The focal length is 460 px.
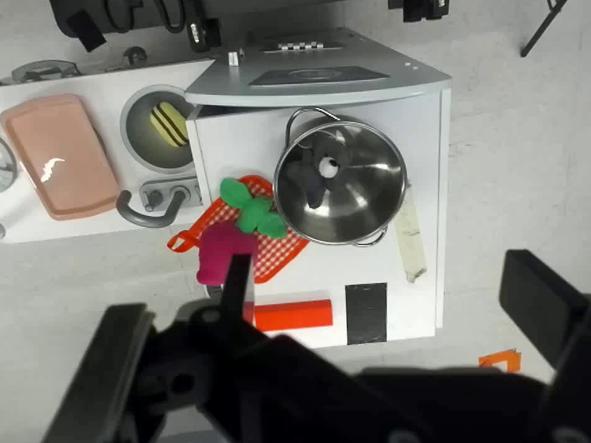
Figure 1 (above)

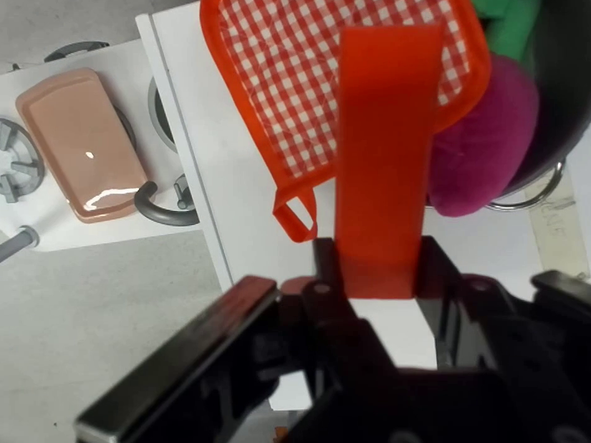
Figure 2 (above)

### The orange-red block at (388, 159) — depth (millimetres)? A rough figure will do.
around 150 millimeters

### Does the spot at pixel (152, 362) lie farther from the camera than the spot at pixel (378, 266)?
no

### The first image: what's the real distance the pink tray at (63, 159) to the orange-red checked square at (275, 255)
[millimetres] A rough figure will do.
around 529 millimeters

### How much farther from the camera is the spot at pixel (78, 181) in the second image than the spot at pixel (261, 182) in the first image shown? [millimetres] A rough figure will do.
256 millimeters

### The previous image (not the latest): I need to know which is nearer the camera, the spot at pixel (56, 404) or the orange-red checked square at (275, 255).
the orange-red checked square at (275, 255)

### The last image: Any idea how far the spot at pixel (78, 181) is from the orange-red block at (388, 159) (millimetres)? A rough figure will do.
around 681 millimeters

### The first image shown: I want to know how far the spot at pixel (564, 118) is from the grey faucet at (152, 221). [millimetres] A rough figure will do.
around 1132 millimeters

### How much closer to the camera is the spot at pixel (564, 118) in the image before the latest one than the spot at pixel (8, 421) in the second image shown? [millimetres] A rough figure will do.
464 millimeters

